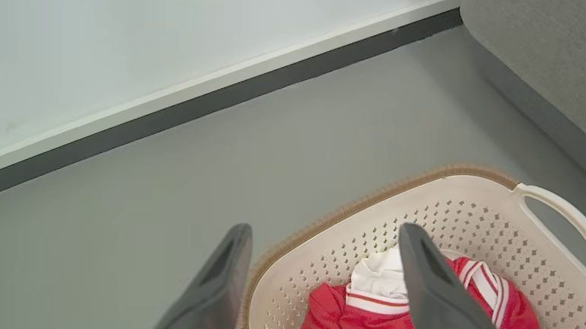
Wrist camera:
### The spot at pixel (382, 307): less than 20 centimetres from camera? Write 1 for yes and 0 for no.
0

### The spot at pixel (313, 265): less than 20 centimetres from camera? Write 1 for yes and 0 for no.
0

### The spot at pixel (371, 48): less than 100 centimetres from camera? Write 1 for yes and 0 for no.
1

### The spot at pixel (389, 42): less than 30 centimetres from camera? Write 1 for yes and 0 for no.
0

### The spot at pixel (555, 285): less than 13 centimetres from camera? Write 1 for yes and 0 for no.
0

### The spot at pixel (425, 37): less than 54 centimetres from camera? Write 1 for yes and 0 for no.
0

